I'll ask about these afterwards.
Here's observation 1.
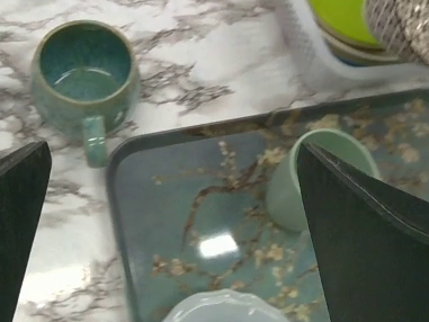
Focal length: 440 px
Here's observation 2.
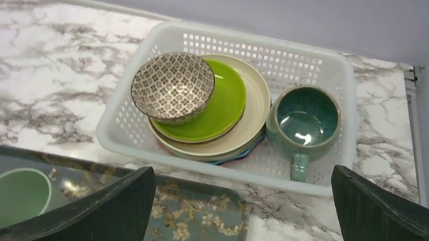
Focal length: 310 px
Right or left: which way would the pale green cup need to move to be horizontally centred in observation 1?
Left
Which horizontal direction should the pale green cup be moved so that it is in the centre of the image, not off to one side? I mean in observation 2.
Right
